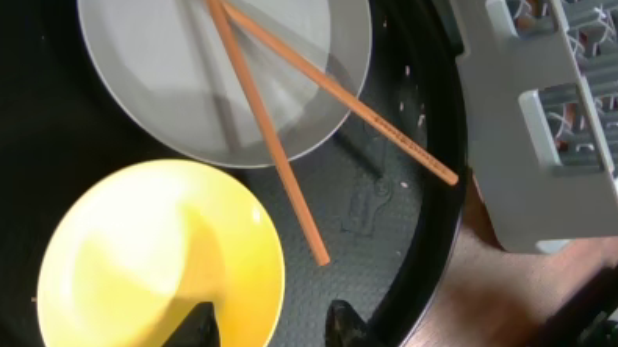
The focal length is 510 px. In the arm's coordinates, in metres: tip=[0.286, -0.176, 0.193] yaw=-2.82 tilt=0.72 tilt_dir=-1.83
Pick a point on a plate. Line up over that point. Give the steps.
Plate: at (166, 246)
Spot straight below the gripper: (112, 251)
Error right in the picture: about 0.029 m
Error up in the picture: about 0.002 m
Picture right, in the arm's axes = (cos(yaw), sin(yaw)) = (cos(-2.82), sin(-2.82)) = (-0.949, -0.316)
Picture up, in the arm's axes = (-sin(yaw), cos(yaw)) = (0.316, -0.949)
Move = error right * picture right + error up * picture up = 0.029 * (-0.949, -0.316) + 0.002 * (0.316, -0.949) = (-0.027, -0.011) m
New position = tip + move = (0.286, -0.176) + (-0.027, -0.011) = (0.259, -0.187) m
Distance to move = sqrt((-0.027)^2 + (-0.011)^2) = 0.029 m
Lined up to begin with (within 0.02 m)? 0.029 >= 0.02, so no
